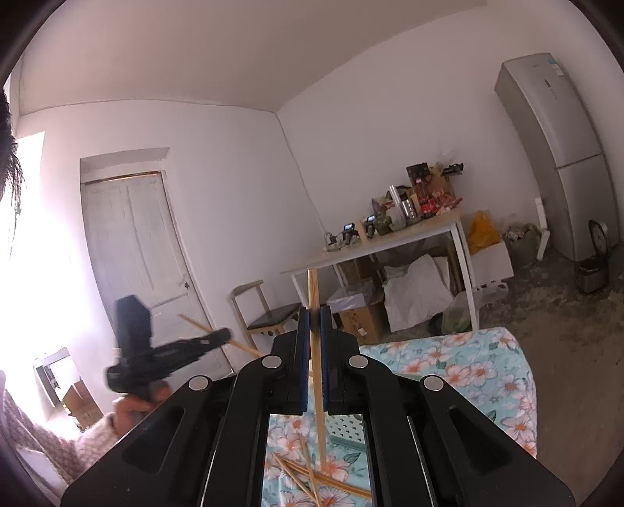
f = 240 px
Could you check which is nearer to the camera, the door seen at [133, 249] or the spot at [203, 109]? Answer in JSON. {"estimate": "door seen at [133, 249]"}
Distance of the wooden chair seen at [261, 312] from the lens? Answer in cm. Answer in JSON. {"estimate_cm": 197.5}
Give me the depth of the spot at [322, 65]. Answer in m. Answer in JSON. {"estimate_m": 2.132}
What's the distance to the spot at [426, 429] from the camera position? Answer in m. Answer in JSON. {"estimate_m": 0.051}
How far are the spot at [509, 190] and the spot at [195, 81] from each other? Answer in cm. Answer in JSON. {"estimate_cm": 312.4}
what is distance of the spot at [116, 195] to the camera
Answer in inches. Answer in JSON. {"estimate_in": 54.2}
